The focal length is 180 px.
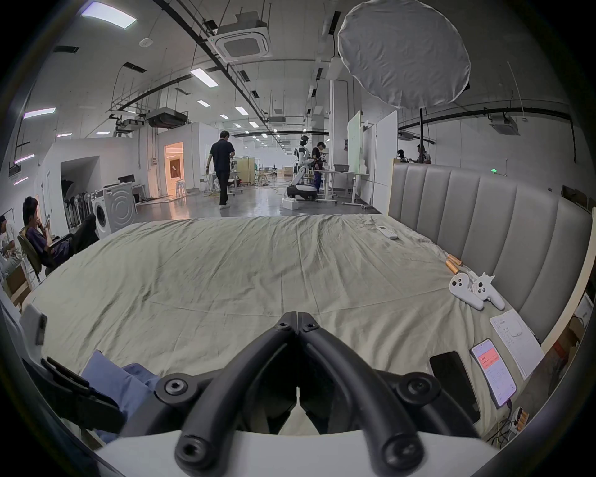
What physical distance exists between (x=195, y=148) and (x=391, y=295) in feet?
25.260

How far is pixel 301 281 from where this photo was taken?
0.453 m

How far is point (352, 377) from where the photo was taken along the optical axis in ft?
0.146

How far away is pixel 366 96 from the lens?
4.809 m

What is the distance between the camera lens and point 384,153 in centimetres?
259.7

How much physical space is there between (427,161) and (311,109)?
17.284 feet

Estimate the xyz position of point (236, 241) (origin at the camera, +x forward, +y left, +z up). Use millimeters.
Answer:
(689, 253, -11)

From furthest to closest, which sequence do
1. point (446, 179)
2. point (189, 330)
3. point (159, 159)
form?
point (159, 159)
point (446, 179)
point (189, 330)

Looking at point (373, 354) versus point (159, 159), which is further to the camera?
point (159, 159)

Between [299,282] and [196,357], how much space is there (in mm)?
299

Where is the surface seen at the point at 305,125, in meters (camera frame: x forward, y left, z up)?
(6.560, -0.314, 4.848)

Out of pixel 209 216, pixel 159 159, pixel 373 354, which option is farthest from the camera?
pixel 159 159

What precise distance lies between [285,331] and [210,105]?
28.154 ft

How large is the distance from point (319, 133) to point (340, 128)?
5.361ft

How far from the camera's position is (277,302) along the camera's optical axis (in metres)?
0.376

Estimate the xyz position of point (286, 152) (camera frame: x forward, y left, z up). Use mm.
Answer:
(6620, 497, 3488)

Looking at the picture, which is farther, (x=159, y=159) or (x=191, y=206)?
(x=159, y=159)

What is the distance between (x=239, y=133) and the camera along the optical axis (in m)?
6.395

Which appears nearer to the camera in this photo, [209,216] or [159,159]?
[209,216]

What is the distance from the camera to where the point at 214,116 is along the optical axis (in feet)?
19.459

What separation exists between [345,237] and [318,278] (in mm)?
320

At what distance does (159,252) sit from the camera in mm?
569

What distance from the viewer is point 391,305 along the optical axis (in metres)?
0.352
